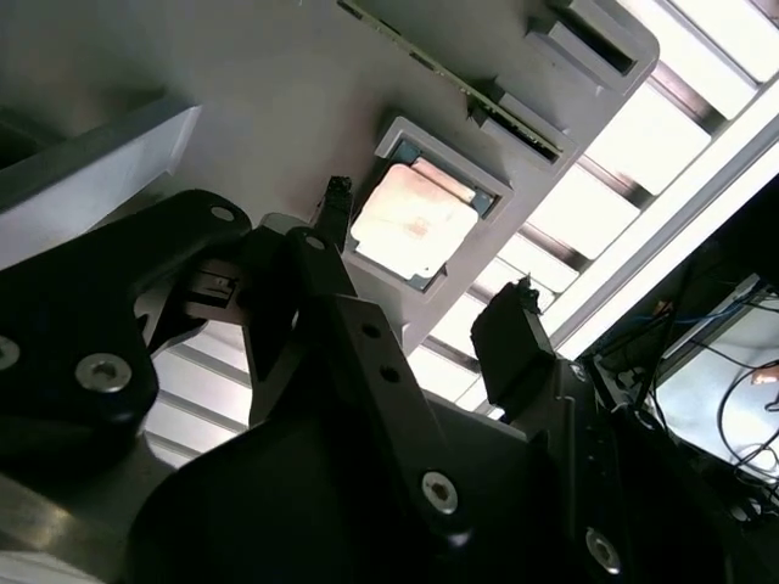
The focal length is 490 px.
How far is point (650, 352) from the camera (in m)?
1.25
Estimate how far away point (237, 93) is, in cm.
18.8
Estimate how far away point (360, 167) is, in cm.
20.3
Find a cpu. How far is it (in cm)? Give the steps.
Position in the image: (414, 219)
Edge pixels: (368, 200), (452, 254)
Span in pixels = √((452 - 368)² + (254 - 200)²) = 100 px
Actual span ≈ 4.2 cm
Distance from the camera = focal length × actual span / span in pixels = 490 × 4.2 / 100 = 20.6 cm
